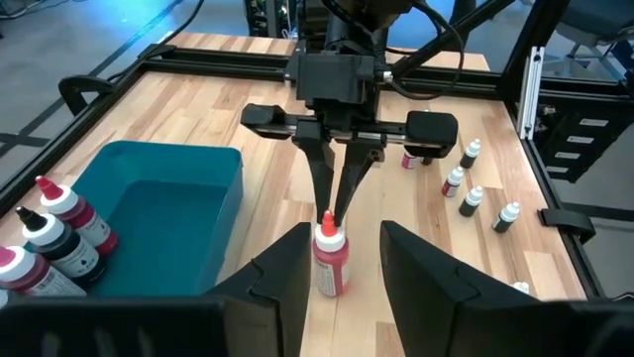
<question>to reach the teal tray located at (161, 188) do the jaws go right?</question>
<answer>no</answer>
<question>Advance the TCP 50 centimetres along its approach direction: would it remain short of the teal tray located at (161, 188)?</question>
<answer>no</answer>
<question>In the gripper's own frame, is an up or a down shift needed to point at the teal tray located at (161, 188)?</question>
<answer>down</answer>
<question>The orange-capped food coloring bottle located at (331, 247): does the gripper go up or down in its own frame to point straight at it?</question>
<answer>down</answer>
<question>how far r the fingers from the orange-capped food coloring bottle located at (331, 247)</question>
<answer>18.2 centimetres</answer>
